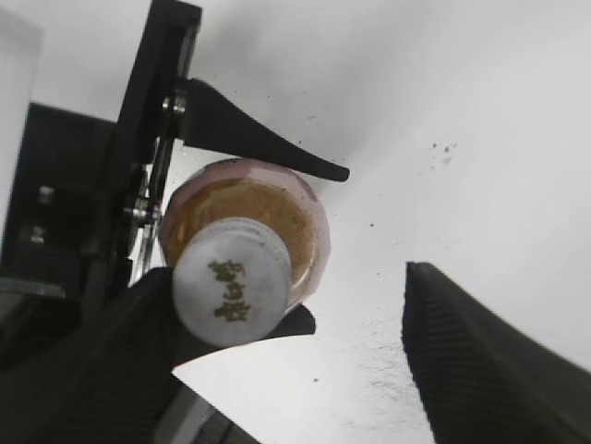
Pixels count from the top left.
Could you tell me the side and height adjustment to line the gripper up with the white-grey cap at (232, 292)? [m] 0.016 meters left, 0.005 meters up.
